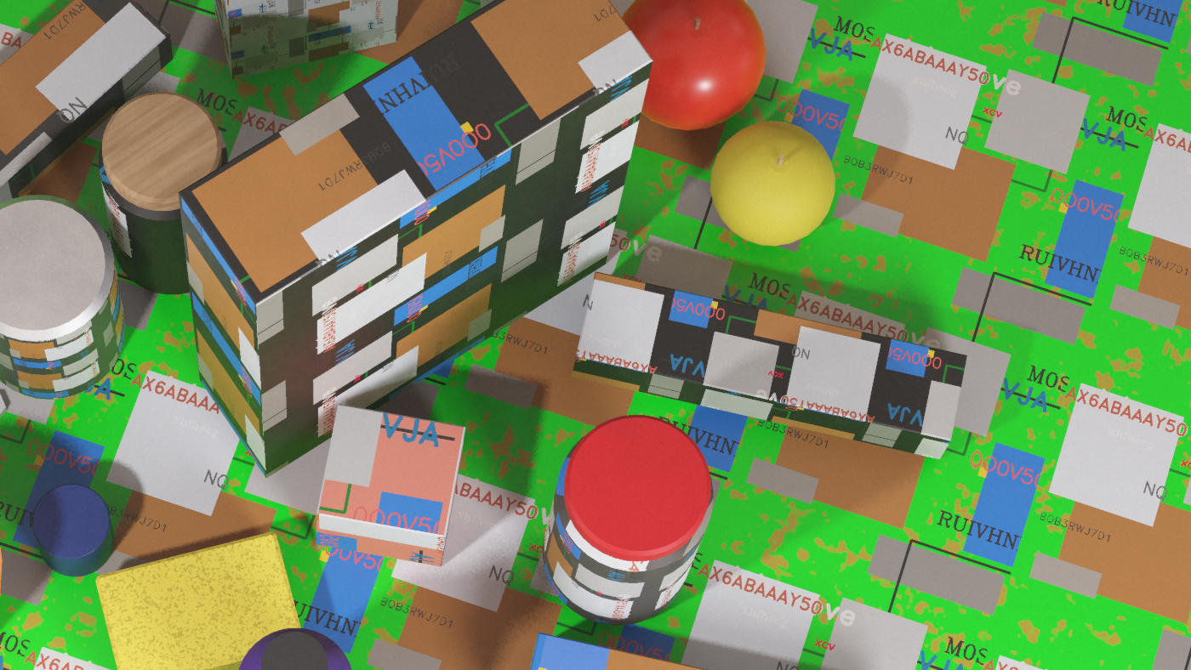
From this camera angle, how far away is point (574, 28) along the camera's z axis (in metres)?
1.641

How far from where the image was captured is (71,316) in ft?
5.824

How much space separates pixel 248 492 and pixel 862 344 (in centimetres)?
31.8

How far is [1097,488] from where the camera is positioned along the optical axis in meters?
1.901

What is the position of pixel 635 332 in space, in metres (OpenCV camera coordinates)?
(0.020, -0.001, 1.868)

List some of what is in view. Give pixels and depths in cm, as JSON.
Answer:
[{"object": "box", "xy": [389, 485], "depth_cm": 181.1}, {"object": "can", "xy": [56, 298], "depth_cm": 177.7}]

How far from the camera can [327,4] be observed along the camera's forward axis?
6.133 feet

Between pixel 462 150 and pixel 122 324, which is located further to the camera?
pixel 122 324

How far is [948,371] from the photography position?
1874 millimetres

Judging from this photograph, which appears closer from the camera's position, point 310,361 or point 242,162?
point 242,162

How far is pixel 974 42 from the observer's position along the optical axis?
1968 mm

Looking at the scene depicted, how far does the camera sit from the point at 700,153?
1.939 metres

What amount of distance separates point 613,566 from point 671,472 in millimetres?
52

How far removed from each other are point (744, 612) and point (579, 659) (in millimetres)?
100

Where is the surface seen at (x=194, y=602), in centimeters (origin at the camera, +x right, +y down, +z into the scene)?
(-19.6, 13.1, 181.7)

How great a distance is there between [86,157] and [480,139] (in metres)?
0.361

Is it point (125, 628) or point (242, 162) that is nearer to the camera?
point (242, 162)

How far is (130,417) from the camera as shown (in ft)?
6.156
